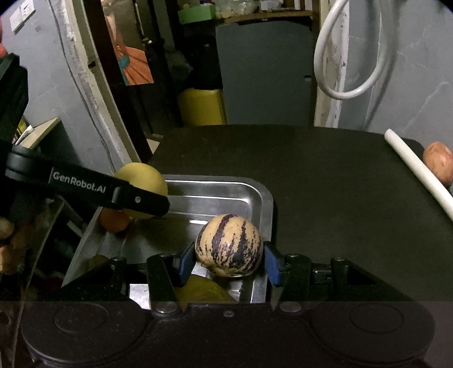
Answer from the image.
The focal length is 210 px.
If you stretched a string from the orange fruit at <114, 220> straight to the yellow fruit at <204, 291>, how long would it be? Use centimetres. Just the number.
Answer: 14
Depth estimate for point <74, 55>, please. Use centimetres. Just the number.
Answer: 42
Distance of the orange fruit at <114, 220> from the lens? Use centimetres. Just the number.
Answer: 20
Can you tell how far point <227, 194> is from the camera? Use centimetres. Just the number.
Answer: 23
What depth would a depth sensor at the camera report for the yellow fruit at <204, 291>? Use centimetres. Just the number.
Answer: 12
